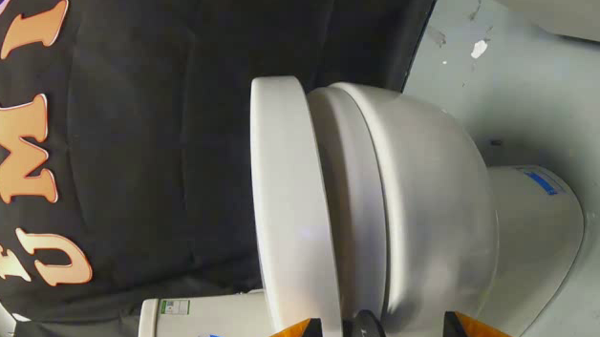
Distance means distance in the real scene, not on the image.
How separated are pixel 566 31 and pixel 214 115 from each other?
106.9 centimetres

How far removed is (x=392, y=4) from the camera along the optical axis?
3.478 feet

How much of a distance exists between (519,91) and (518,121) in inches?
3.38

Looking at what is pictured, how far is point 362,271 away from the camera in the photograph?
7.06 inches

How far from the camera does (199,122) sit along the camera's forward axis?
1.087m

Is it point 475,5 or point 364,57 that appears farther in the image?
point 364,57

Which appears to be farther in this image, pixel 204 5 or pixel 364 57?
pixel 364 57

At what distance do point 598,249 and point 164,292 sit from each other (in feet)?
5.557

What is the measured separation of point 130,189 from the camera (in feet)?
3.622

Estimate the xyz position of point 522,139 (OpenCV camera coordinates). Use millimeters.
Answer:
(459, -81, 525)

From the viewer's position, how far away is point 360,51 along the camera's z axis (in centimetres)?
114.4

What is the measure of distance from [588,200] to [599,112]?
0.183 metres

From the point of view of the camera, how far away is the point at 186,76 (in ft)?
3.241

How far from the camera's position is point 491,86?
63.7cm

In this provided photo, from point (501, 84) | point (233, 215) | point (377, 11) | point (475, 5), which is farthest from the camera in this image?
point (233, 215)

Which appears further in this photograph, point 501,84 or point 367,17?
point 367,17

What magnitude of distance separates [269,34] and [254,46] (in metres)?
0.071

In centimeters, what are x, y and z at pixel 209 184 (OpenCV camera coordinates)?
(-37.3, 6.8, 122.1)

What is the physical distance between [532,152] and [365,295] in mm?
546

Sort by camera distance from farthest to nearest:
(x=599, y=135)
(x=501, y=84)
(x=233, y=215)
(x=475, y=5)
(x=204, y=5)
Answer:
(x=233, y=215) > (x=204, y=5) > (x=475, y=5) > (x=501, y=84) > (x=599, y=135)

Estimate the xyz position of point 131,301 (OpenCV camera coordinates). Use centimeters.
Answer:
(-95.7, 74.1, 129.5)

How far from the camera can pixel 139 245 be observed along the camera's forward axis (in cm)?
123.3

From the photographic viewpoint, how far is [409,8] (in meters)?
1.085
